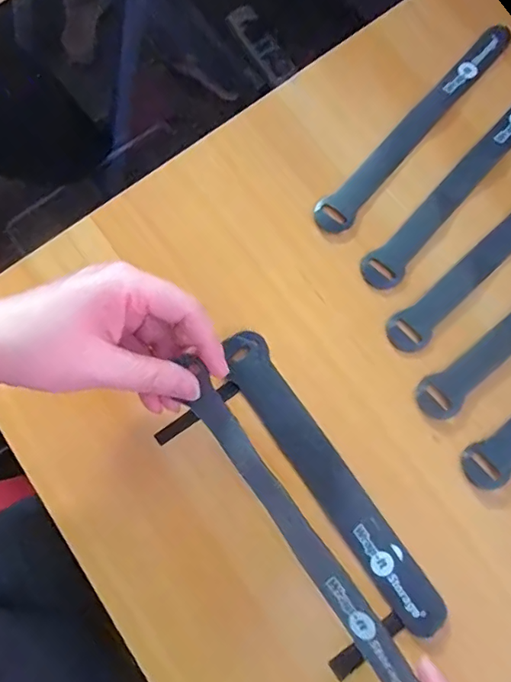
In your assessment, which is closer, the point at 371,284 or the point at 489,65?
the point at 371,284

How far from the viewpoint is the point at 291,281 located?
32.9cm

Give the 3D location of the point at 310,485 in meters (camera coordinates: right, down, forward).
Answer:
(0.033, 0.087, 0.301)

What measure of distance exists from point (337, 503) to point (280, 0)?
1.103m

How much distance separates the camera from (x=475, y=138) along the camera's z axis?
1.154 feet

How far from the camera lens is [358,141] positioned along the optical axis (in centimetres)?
35.3

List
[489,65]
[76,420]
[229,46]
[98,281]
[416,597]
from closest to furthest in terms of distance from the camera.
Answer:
[98,281], [416,597], [76,420], [489,65], [229,46]

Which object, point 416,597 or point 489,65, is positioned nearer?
point 416,597

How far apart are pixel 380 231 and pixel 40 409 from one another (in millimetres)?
248

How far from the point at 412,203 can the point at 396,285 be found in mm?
64

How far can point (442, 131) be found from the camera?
0.355 metres

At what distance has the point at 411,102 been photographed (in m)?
0.361

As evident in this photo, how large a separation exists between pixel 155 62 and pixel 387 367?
1.013 m

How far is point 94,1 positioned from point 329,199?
0.916 meters

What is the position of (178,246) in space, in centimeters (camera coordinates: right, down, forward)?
(-5.2, -6.4, 33.5)

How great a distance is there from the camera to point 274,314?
0.325m

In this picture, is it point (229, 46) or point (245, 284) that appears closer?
point (245, 284)

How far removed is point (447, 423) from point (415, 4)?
0.319m

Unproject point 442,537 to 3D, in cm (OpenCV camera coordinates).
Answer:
(10.9, 11.4, 28.8)

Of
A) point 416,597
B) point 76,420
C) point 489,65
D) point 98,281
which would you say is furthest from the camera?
point 489,65

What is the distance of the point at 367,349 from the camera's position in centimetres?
31.3

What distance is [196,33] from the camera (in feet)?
3.412

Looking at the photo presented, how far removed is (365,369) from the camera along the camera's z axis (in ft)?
1.015
